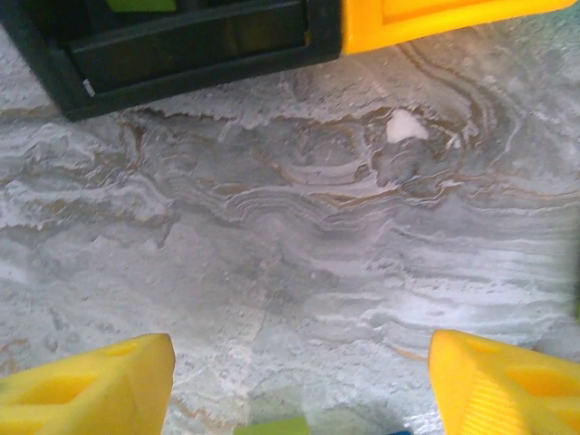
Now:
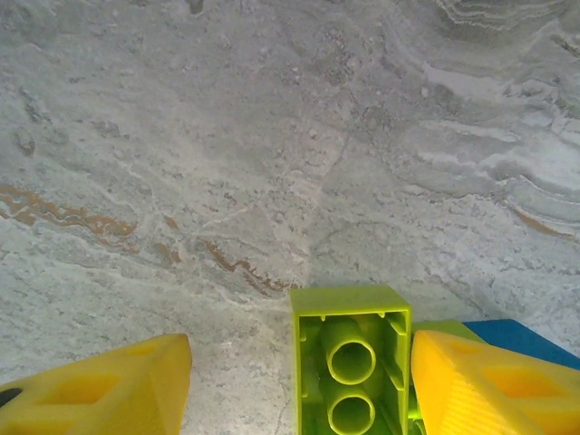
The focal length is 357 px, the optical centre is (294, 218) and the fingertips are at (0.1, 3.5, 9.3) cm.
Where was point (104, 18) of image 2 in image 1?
[104, 258]
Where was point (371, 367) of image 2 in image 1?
out of view
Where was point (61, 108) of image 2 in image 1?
[76, 318]
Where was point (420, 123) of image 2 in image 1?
[313, 296]
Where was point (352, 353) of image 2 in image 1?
out of view
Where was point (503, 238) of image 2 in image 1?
[387, 368]
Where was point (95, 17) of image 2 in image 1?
[98, 259]
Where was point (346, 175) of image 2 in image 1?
[267, 338]
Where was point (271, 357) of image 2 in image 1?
out of view
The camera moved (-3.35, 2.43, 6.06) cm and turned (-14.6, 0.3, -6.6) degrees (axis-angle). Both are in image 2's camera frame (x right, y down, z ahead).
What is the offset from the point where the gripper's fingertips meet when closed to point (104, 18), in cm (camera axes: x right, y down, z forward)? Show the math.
In image 1: (104, 258)
Lens distortion: small
Corrected for the turn = (104, 258) rotated by (14.6, -0.3, 6.6) degrees = (101, 144)
Shift in y = 144 - 18 = 126 px
Pixels from centre = 144 - 218 = -74 px
Depth = (focal length · move down - pixels from centre · move ahead) / shift = (357 · 2.43 - (-74) · 6.06) / 126 = (867.51 - (-448.44)) / 126 = 1315.95 / 126 = 10.4 cm
Right of the camera ≈ -5.6 cm
Down from the camera ≈ -5.9 cm
Offset = (right, down, depth) - fingertips = (-5.6, -5.9, 10.4) - (0.1, 3.5, 9.3) = (-5.7, -9.4, 1.1) cm
Would closing now pinch that exact spot? no
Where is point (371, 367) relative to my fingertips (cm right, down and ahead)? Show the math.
In image 1: out of view, so can't triangulate
Depth ≈ 9.7 cm
Right of the camera = (x - centre x) · depth / focal length = (371 - 294) · 9.7 / 357 = 2.1 cm
Down from the camera = (y - centre y) · depth / focal length = (367 - 218) · 9.7 / 357 = 4.0 cm
Offset = (right, down, depth) - fingertips = (2.1, 4.0, 9.7) - (0.1, 3.5, 9.3) = (2.0, 0.5, 0.4) cm
Would closing now pinch that exact spot? yes
